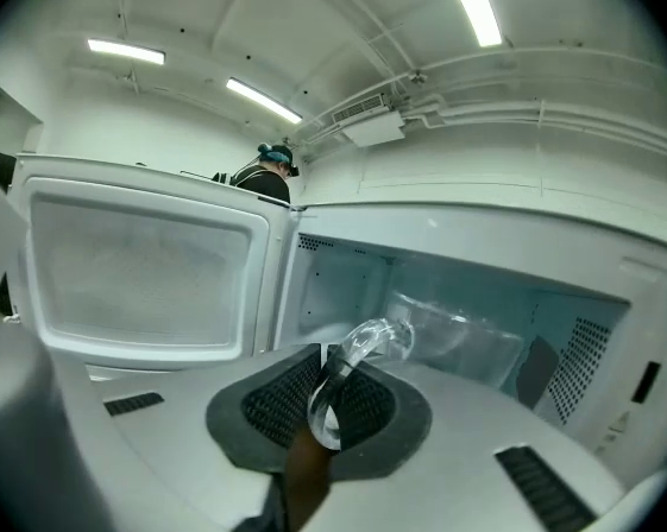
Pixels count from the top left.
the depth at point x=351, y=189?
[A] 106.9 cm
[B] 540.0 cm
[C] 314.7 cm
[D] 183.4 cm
C

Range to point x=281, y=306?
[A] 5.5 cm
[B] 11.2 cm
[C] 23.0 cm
C

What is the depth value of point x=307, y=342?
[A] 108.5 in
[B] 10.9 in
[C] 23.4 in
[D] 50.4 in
B

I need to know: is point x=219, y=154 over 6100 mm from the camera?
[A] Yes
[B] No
B

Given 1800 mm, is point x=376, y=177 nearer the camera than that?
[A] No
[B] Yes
A

